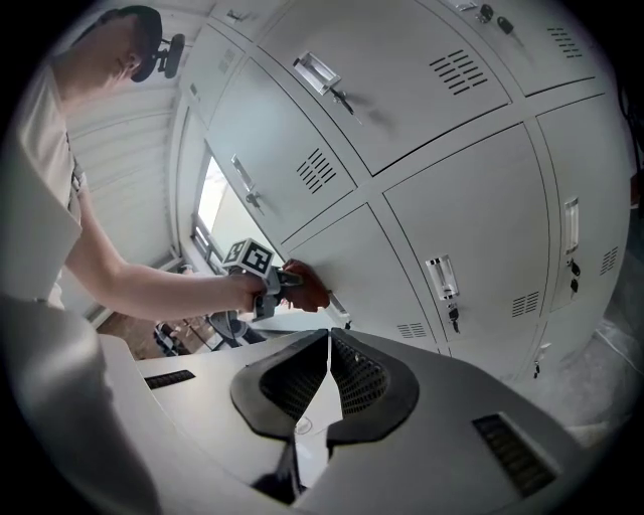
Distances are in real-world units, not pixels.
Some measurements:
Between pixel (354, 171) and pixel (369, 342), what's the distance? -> ~24.1 cm
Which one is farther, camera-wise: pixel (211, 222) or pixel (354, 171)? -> Pixel (211, 222) sits farther back.
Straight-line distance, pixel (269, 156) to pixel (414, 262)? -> Looks like 36.4 cm.
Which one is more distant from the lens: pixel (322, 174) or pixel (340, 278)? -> Looks like pixel (340, 278).
